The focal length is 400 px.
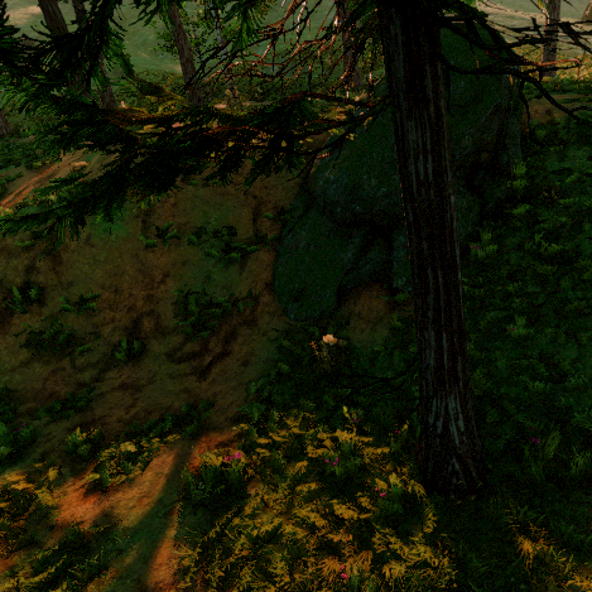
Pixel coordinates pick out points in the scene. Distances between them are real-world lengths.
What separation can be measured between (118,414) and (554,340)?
6.56 meters

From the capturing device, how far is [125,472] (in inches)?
216

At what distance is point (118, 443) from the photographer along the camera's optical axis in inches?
235

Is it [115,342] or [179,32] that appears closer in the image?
[115,342]

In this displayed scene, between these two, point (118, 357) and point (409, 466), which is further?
point (118, 357)

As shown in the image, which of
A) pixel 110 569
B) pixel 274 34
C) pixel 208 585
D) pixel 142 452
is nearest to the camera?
pixel 274 34

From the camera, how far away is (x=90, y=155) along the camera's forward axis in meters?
11.1

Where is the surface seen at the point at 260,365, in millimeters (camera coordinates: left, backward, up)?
(578, -7143, -1167)

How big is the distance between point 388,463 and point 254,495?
1.56m

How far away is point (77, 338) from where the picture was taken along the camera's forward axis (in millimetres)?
8602

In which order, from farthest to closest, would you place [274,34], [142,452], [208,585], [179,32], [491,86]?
[179,32]
[491,86]
[142,452]
[208,585]
[274,34]

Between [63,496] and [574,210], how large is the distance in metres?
8.34

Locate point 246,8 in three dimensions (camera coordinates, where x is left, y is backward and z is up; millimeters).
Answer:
(286, -2285, 1698)

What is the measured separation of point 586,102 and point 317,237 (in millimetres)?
6840

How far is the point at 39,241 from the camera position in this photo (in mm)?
9064

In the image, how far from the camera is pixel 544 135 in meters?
7.36

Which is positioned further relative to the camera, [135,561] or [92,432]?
[92,432]

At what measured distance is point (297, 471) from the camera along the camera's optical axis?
4995 mm

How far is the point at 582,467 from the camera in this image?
3.88 m

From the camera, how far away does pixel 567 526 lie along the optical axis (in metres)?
3.64

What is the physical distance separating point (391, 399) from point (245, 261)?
4.52m

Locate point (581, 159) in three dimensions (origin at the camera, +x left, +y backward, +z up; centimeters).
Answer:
(-515, -672, 246)

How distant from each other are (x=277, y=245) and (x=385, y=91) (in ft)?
12.8
